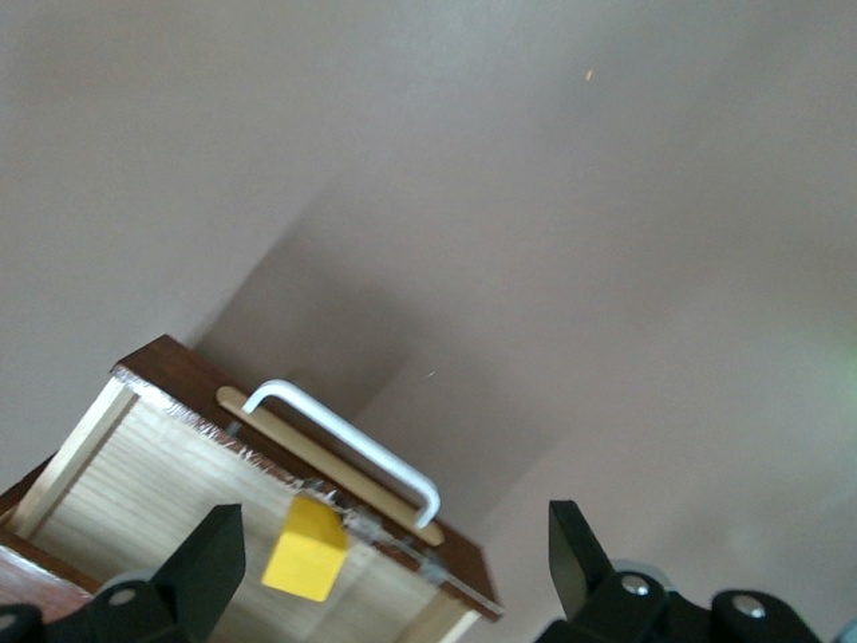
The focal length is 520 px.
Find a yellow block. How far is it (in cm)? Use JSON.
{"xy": [305, 549], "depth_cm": 37.4}
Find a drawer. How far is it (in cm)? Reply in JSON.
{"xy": [147, 469], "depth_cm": 40.5}
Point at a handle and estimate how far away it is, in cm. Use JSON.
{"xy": [354, 436], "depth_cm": 38.3}
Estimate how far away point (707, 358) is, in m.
0.543
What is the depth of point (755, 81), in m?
0.471
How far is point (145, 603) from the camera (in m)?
0.102
